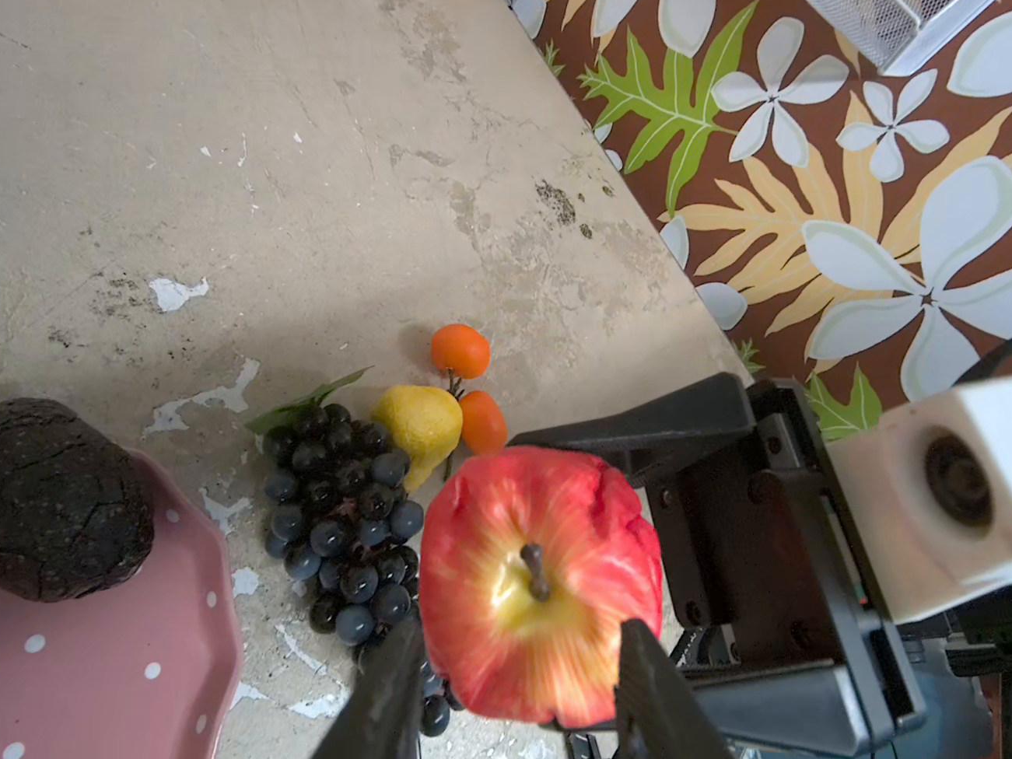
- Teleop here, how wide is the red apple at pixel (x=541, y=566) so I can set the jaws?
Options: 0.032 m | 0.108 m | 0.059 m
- 0.059 m
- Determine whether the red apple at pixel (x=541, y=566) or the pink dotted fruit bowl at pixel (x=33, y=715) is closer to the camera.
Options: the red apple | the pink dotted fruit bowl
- the red apple
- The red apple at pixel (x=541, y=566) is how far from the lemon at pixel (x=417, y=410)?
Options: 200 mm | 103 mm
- 200 mm
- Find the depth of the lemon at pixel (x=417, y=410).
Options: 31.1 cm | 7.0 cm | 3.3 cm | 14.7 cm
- 31.1 cm
